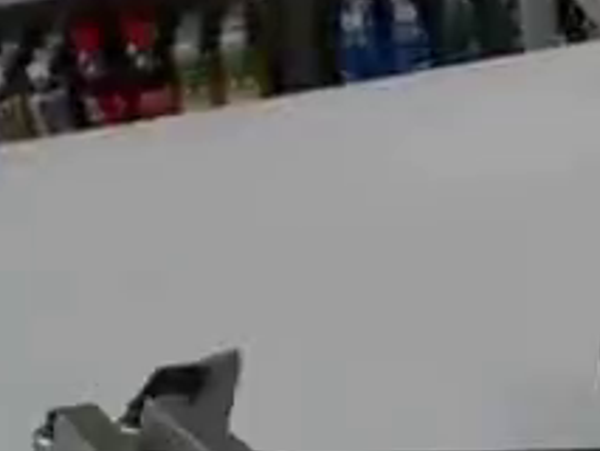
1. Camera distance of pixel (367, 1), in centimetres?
145.3 cm.
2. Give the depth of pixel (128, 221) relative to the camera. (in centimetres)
54.0 cm.
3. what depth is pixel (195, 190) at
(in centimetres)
55.5 cm.
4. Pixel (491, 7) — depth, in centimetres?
137.1 cm.
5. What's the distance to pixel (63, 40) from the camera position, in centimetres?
153.0 cm.
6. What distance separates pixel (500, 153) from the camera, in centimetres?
53.0 cm.
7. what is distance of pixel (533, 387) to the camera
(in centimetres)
36.5 cm.
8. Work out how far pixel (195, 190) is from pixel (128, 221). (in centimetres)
4.3 cm.
